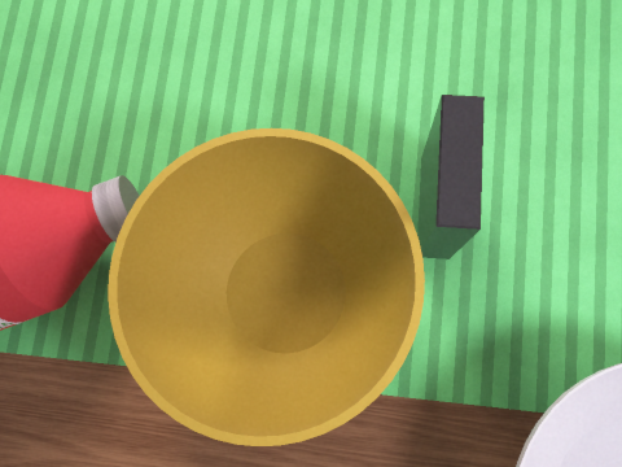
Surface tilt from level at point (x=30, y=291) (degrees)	63°
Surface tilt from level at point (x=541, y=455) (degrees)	46°
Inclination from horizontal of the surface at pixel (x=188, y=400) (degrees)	80°
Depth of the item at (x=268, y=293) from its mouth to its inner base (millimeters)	63mm
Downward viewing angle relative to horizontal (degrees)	78°
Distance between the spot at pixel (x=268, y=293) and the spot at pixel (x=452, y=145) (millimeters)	126mm
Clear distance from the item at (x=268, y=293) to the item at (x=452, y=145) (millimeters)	6mm
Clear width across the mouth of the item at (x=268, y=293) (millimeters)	122mm
